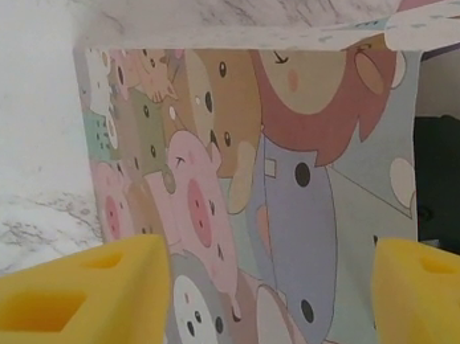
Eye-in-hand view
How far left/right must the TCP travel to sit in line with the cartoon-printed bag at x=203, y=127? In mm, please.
23 mm left.

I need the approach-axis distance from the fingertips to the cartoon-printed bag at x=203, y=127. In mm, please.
73 mm.

